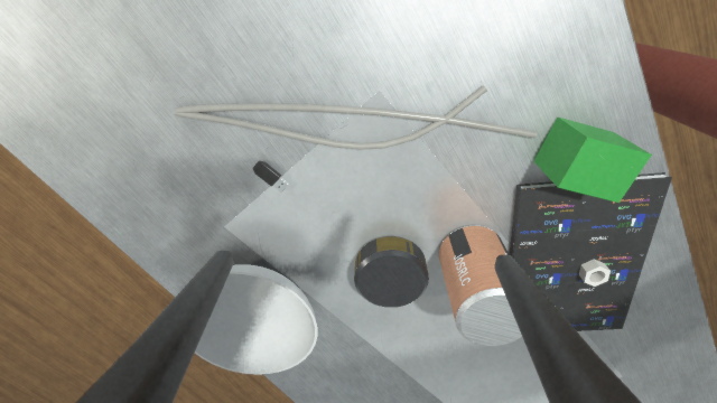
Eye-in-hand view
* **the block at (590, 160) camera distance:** 32.4 centimeters.
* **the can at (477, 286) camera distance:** 34.5 centimeters.
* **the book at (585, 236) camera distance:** 41.9 centimeters.
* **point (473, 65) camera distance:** 34.5 centimeters.
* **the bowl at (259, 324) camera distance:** 50.9 centimeters.
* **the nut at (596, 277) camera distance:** 43.8 centimeters.
